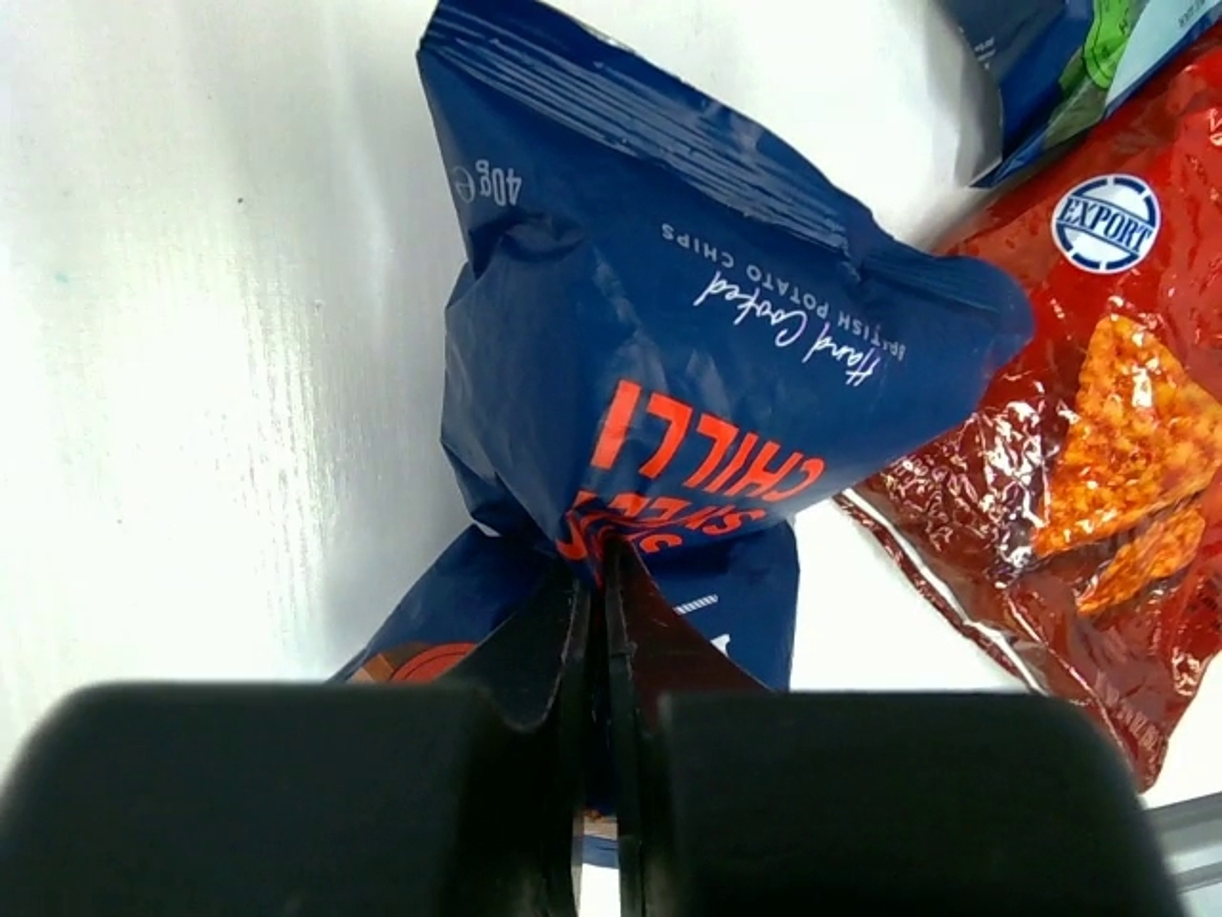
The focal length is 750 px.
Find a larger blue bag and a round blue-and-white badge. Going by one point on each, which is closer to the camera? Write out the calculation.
Larger blue bag: pixel (694, 342), depth: about 10.6 cm
Round blue-and-white badge: pixel (1104, 224), depth: about 17.8 cm
Comparison: 10.6 < 17.8
Answer: larger blue bag
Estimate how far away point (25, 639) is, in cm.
16.2
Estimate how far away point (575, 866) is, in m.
0.068
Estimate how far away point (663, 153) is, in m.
0.109
